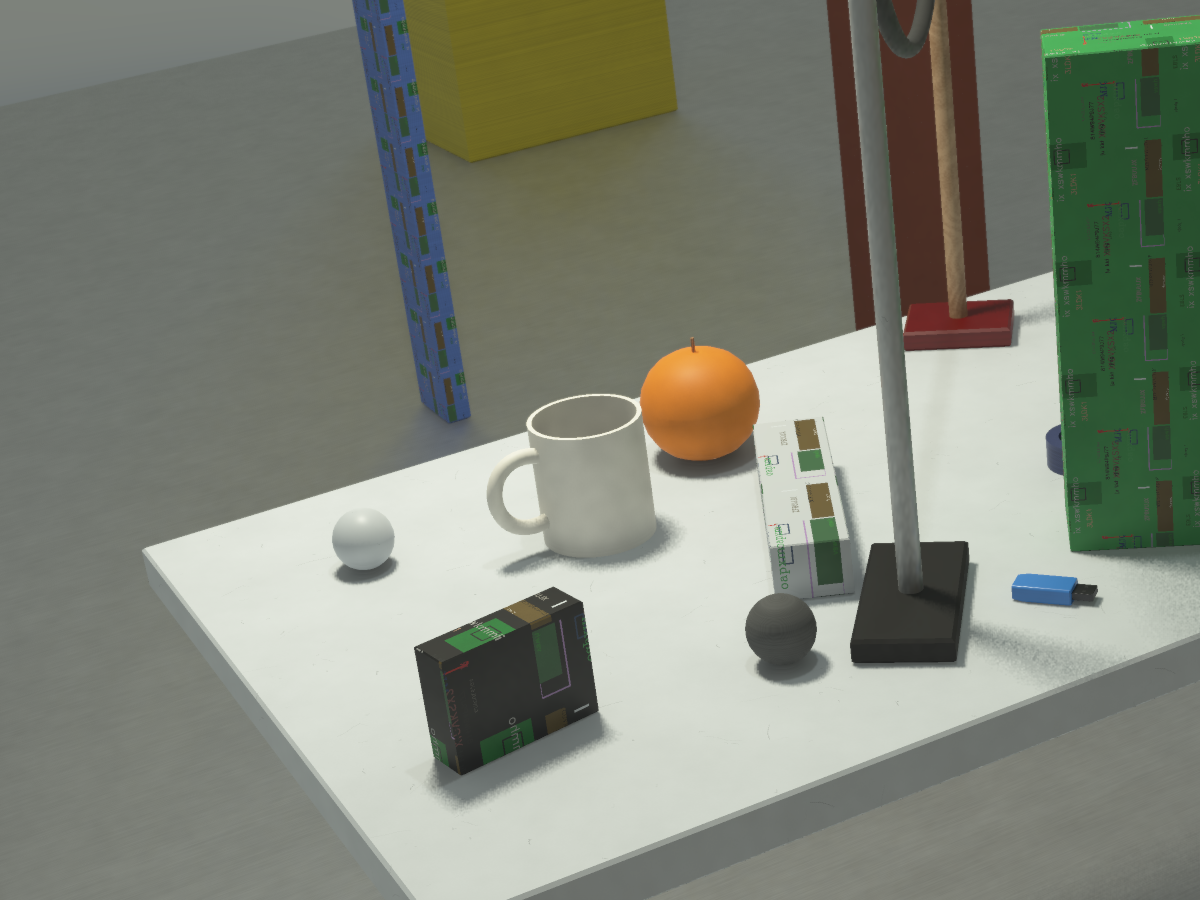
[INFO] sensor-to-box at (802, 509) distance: 1.4 m
